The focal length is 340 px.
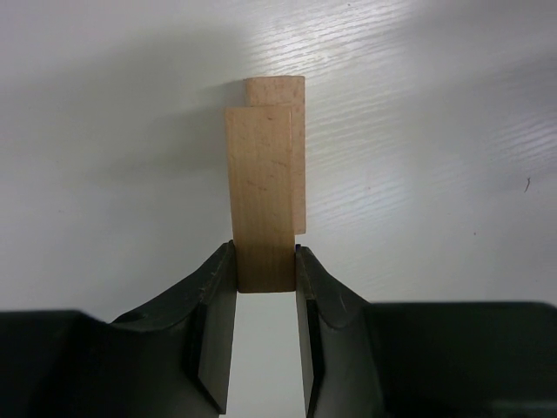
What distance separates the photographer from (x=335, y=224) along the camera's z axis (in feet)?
0.775

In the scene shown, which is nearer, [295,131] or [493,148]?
[295,131]

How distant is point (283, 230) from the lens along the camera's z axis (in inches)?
5.19

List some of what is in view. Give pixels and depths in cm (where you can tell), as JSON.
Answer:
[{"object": "plank beneath", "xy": [298, 158]}, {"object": "held plank", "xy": [259, 175], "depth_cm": 12.6}]

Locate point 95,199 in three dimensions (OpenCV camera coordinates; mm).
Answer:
(-115, -6, 208)

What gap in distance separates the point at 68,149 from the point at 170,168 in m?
0.058

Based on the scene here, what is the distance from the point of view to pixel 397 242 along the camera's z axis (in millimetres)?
248

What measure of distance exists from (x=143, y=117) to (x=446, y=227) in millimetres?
218

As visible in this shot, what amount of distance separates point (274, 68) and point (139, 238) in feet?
0.445

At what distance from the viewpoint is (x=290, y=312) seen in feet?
0.851

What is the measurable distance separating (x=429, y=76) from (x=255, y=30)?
0.354 ft

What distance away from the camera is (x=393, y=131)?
0.217m

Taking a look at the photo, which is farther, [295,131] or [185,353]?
[295,131]

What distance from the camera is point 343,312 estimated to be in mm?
75

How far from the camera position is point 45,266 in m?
0.220

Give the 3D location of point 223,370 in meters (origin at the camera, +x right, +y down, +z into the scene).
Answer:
(-0.018, 0.050, 0.105)

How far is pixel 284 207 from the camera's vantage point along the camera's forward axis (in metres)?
0.129

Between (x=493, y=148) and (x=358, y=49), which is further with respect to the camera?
(x=493, y=148)
